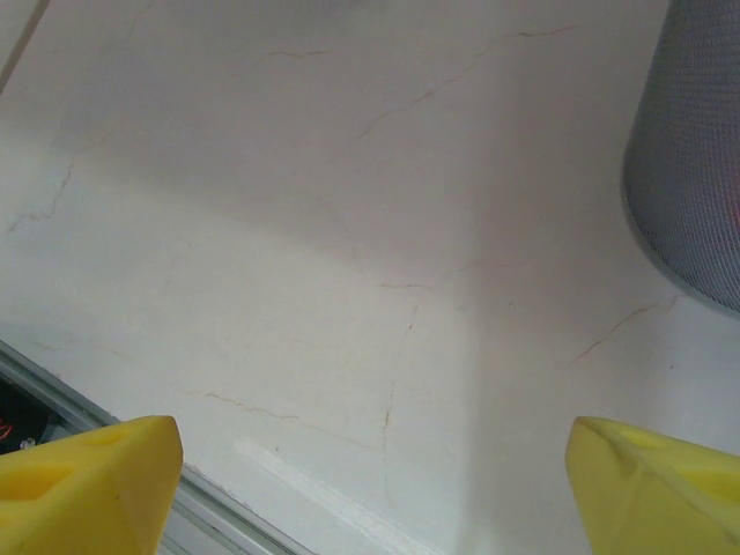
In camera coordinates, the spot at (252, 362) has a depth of 41 centimeters.
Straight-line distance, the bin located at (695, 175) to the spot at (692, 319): 13 centimeters.
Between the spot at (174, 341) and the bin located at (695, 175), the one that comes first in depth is the bin located at (695, 175).
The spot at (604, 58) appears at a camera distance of 37 centimeters.
